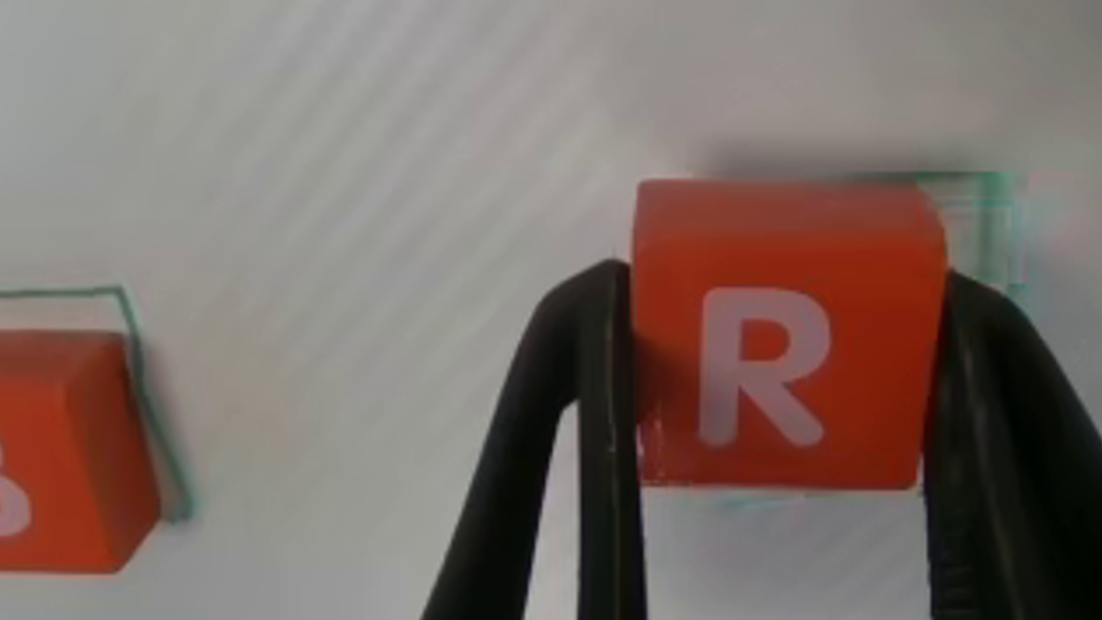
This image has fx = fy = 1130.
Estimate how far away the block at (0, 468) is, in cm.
14.9
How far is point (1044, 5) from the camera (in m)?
0.127
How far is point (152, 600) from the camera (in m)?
0.169
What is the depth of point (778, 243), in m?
0.104
